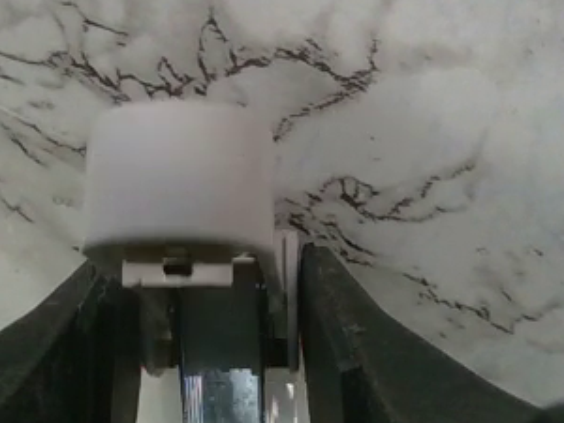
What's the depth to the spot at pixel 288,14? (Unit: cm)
Roughly 13.7 centimeters.

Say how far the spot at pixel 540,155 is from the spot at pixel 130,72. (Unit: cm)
Around 7.4 centimeters.

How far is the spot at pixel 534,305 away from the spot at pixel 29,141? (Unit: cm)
The distance is about 10.1 centimeters.

